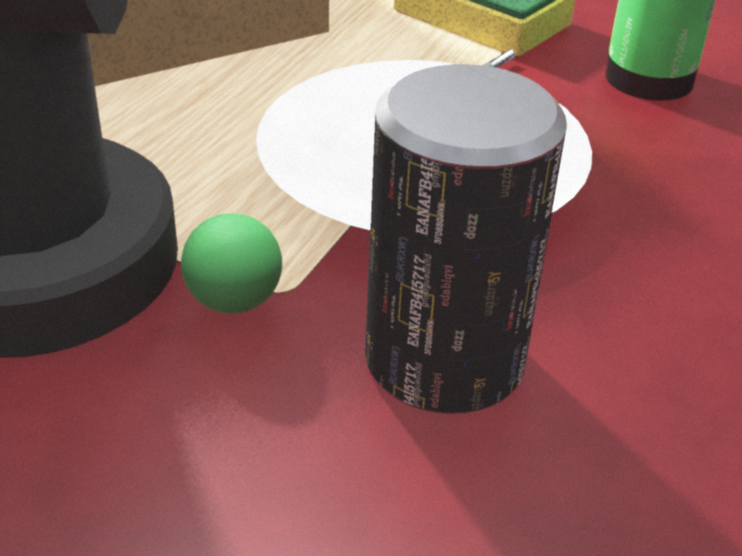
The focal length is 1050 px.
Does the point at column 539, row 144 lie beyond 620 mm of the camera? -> Nope.
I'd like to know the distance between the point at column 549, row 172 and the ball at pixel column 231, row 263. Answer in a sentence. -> That's roughly 140 mm.
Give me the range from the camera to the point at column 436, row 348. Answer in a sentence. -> It's about 386 mm away.
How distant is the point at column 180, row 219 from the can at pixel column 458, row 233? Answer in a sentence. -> The distance is about 196 mm.
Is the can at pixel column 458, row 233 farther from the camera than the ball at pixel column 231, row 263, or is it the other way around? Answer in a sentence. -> The ball is the farther one.
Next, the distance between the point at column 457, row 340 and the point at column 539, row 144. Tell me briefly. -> Approximately 81 mm.
